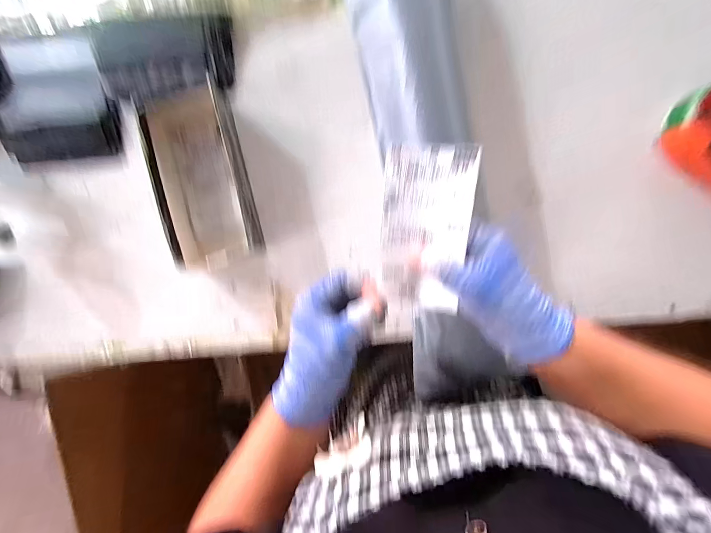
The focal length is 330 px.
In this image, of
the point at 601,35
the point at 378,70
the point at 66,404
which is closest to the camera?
the point at 378,70

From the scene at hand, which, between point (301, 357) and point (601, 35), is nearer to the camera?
point (301, 357)

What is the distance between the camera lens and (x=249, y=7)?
0.45 meters

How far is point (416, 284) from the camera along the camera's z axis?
295 millimetres

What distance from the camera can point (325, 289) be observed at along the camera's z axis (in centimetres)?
29.9

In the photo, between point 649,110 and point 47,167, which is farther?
point 47,167

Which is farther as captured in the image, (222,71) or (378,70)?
(222,71)

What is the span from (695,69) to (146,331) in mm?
786

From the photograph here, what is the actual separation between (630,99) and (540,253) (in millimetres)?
235

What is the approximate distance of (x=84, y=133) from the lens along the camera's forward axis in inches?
18.11

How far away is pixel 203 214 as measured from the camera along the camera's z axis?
1.500 feet

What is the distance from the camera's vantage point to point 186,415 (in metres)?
1.04

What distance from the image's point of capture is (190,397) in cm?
105.9

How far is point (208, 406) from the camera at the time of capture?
1.13 metres

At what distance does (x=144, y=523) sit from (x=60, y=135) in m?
0.97

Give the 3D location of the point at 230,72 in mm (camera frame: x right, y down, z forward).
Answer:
(-168, -262, 448)

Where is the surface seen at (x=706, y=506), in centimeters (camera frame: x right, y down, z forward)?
(17.5, 12.0, 16.6)

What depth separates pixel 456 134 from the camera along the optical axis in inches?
14.67

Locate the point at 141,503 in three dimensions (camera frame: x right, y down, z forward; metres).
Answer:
(-0.563, 0.624, 0.876)

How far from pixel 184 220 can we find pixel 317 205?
0.18 m

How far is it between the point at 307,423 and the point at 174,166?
382mm

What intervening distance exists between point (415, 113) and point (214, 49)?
285 millimetres

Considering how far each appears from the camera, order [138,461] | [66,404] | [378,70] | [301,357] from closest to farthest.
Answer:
[301,357], [378,70], [66,404], [138,461]
